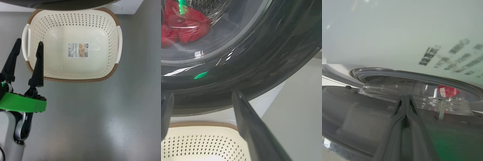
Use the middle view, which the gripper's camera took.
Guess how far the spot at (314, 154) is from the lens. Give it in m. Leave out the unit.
0.608
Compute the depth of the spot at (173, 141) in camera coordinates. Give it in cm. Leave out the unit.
36.0
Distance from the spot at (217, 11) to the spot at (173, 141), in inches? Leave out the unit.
13.1
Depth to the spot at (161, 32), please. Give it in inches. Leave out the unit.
10.1
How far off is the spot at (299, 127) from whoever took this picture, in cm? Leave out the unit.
69.4
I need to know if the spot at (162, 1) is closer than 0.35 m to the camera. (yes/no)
yes
